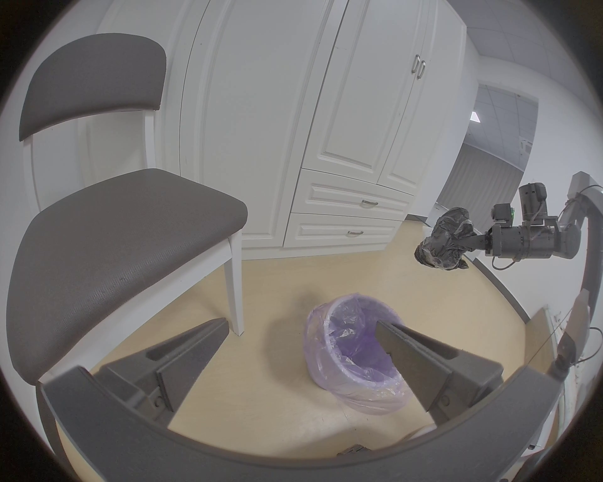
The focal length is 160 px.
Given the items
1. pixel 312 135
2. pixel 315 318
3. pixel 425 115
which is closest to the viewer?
pixel 315 318

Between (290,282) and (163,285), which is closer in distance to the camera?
(163,285)

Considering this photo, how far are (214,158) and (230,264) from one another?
360 mm

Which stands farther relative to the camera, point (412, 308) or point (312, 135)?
point (412, 308)

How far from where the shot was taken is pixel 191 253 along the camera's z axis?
15.4 centimetres

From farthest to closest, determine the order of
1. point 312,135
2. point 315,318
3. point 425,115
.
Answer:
point 425,115, point 312,135, point 315,318

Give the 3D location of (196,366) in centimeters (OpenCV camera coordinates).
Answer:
(-5.0, 5.9, 5.7)

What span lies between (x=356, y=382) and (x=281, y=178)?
60.3cm

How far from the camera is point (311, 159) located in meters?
0.542

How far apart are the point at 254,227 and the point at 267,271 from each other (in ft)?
0.708

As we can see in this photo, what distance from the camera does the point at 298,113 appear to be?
428 mm

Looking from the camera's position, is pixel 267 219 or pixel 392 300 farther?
pixel 392 300

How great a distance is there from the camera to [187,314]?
1.513ft

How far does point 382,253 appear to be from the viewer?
1100mm

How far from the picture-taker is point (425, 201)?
1886 mm

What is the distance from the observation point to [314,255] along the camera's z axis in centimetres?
89.3

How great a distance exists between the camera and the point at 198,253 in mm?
165

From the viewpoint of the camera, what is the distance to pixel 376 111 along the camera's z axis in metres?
0.485

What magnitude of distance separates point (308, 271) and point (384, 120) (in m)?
0.757

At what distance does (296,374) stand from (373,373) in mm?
264

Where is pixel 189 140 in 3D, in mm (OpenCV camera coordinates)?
(-324, -295, 368)

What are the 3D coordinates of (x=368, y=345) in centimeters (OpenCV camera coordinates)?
(19.8, 30.4, 40.4)

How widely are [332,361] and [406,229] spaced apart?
1.857 m
